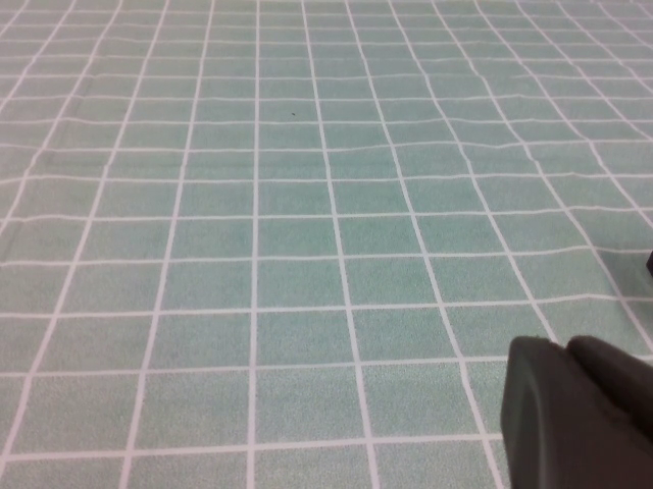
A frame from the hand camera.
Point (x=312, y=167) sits 15.7in from the camera.
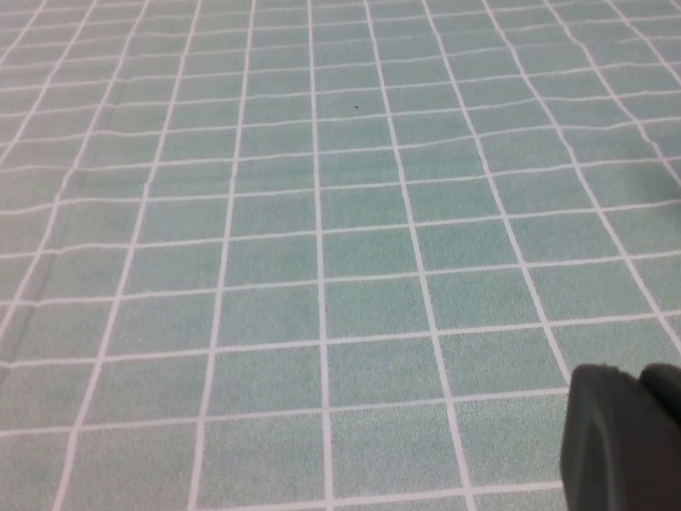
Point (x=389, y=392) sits 11.0in from the camera.
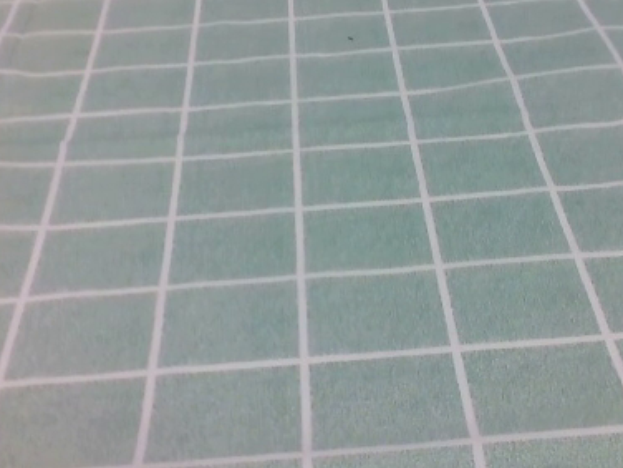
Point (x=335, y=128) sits 15.8in from the camera.
